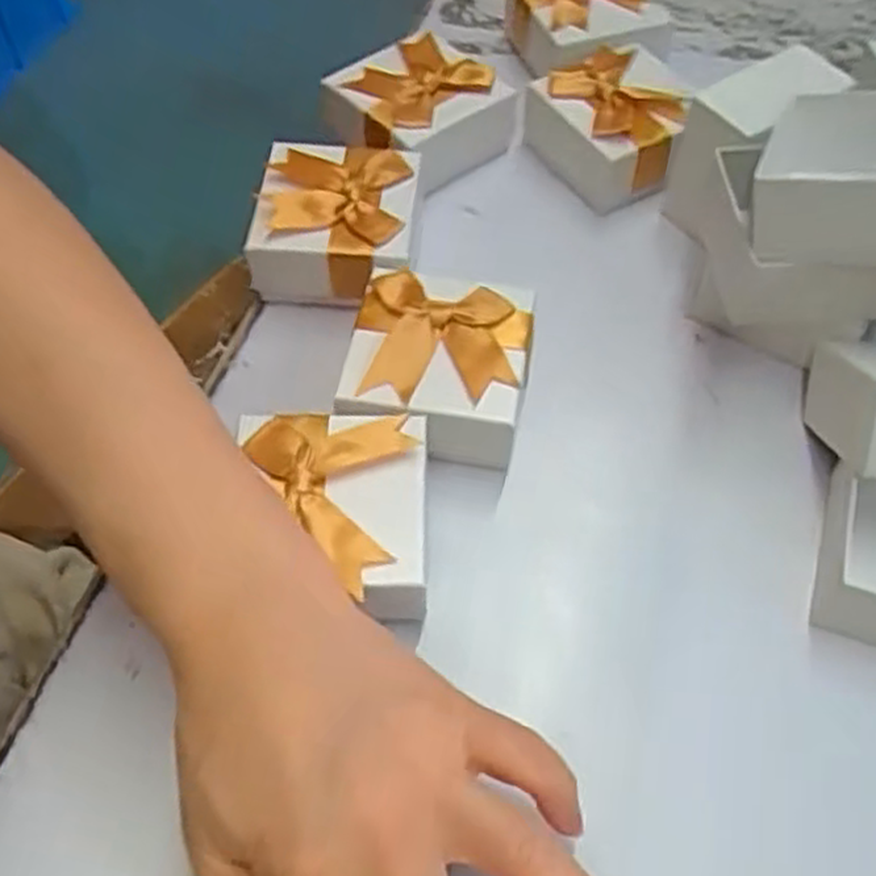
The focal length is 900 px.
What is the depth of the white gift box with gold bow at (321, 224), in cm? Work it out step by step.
Edge pixels: (250, 225), (414, 224)
Real span ≈ 7.4 cm
Apparent span = √((414 - 250)² + (225 - 224)²) = 164 px
Distance = focal length × real span / apparent span = 900 × 7.4 / 164 = 40.6 cm
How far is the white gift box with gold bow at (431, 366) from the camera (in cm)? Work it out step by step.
Edge pixels: (348, 349), (526, 384)
Real span ≈ 7.4 cm
Apparent span = √((526 - 348)² + (384 - 349)²) = 181 px
Distance = focal length × real span / apparent span = 900 × 7.4 / 181 = 36.8 cm
